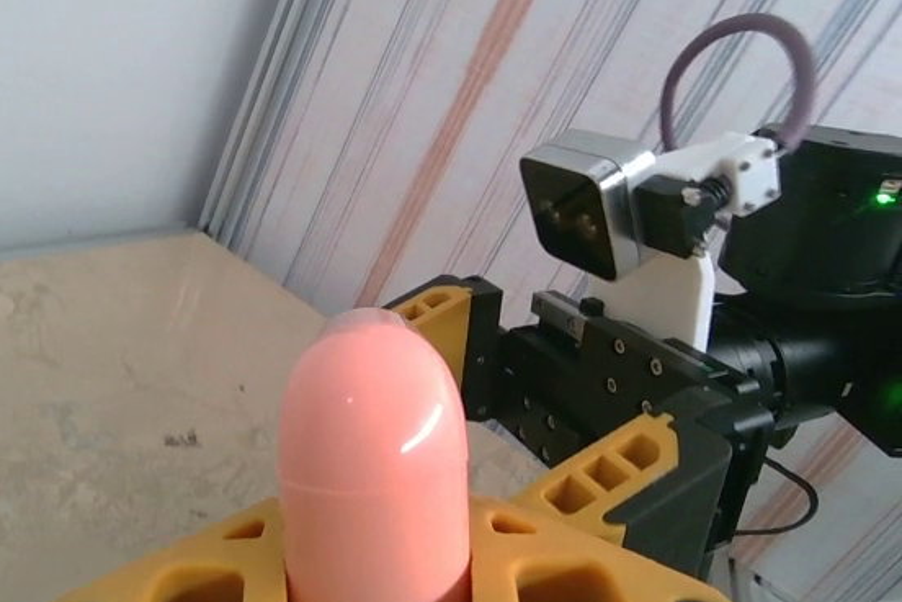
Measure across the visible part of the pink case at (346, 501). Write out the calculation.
Physical size: about 2.0 cm
Endpoints: (281, 504), (467, 498)
Apparent size = sqrt((467 - 281)^2 + (504 - 498)^2) = 186 px
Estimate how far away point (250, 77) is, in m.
0.844
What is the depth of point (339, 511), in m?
0.062
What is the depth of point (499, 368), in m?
0.277
